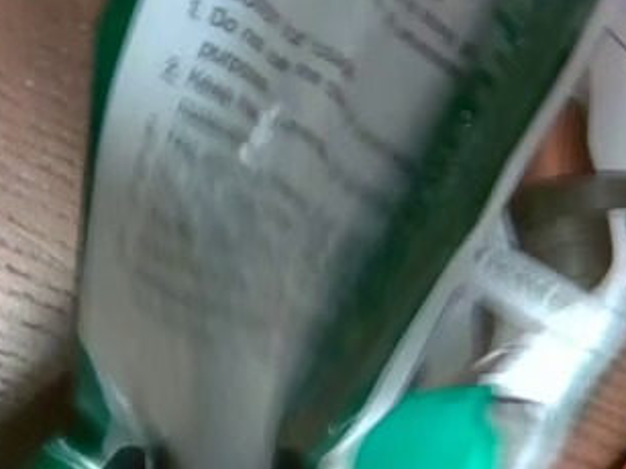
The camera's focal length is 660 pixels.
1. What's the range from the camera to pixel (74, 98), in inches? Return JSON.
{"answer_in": 4.8}
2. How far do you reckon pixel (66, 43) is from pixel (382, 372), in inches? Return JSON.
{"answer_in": 3.4}
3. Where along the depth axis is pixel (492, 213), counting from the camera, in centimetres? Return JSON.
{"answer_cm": 13.4}
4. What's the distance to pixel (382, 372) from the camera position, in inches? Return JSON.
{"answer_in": 5.1}
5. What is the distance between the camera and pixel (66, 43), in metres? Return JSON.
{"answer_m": 0.120}
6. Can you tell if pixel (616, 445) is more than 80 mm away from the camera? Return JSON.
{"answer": true}
